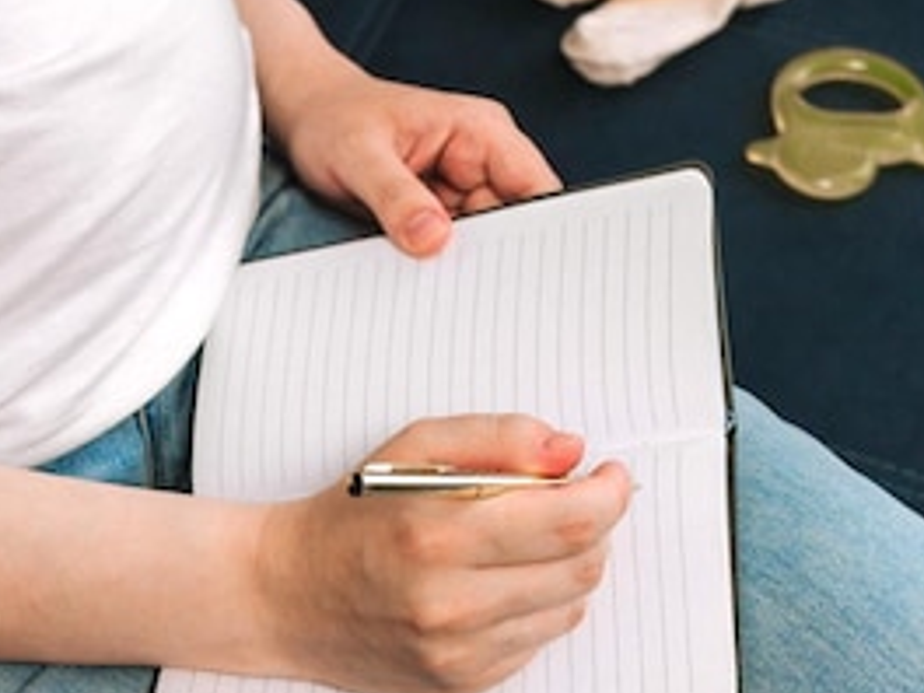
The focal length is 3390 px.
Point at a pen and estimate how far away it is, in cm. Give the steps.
Location: (439, 481)
Edge pixels: (348, 481), (572, 481)
Apparent span = 572 − 348 = 224 px
True span ≈ 6.5 cm
Depth = focal length × true span / apparent span = 3390 × 6.5 / 224 = 98.4 cm
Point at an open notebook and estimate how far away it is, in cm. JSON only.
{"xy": [491, 348], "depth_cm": 108.7}
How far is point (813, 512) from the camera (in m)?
1.061
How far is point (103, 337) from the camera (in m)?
1.075
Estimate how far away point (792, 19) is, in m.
1.383
